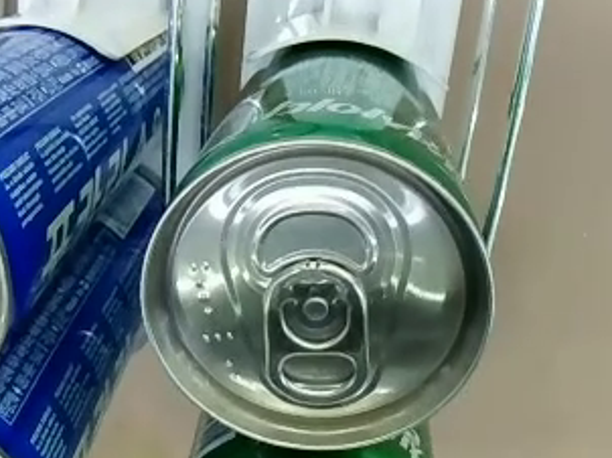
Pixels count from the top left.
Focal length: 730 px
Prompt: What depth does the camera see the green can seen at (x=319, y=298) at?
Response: The camera sees the green can seen at (x=319, y=298) at a depth of 10.4 centimeters.

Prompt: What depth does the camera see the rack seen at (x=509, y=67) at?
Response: The camera sees the rack seen at (x=509, y=67) at a depth of 22.7 centimeters.

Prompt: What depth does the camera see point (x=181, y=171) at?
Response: The camera sees point (x=181, y=171) at a depth of 23.7 centimeters.

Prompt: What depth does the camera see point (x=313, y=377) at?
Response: The camera sees point (x=313, y=377) at a depth of 10.9 centimeters.

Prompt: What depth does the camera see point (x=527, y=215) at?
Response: The camera sees point (x=527, y=215) at a depth of 24.8 centimeters.

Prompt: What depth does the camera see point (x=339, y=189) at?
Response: The camera sees point (x=339, y=189) at a depth of 9.9 centimeters.

